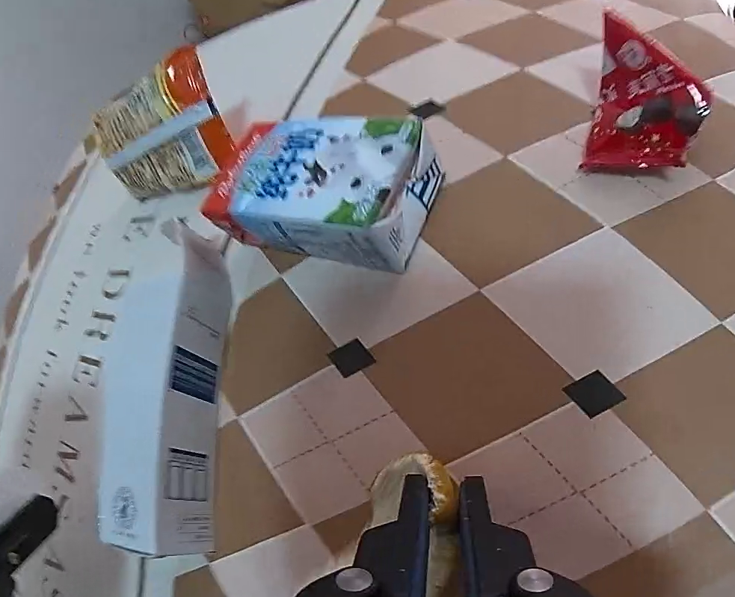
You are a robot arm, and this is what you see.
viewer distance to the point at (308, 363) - 17.0 cm
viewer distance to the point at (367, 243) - 15.4 cm
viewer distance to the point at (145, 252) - 24.9 cm
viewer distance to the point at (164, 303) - 16.5 cm
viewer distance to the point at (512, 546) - 8.2 cm
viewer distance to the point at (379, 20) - 26.1 cm
